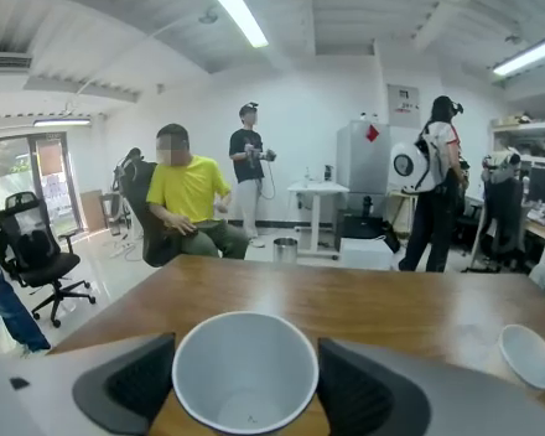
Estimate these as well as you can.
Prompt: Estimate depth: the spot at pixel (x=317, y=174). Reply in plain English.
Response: From the viewpoint of this photo, the spot at pixel (x=317, y=174) is 279 cm away.

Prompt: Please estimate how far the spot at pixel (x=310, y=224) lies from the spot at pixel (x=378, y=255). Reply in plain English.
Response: A straight line from the spot at pixel (x=310, y=224) to the spot at pixel (x=378, y=255) would be 145 cm long.

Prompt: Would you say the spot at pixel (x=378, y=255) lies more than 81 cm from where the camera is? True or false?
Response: True.

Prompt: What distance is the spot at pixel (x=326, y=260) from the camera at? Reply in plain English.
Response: Along the camera's viewing axis, the spot at pixel (x=326, y=260) is 195 cm out.

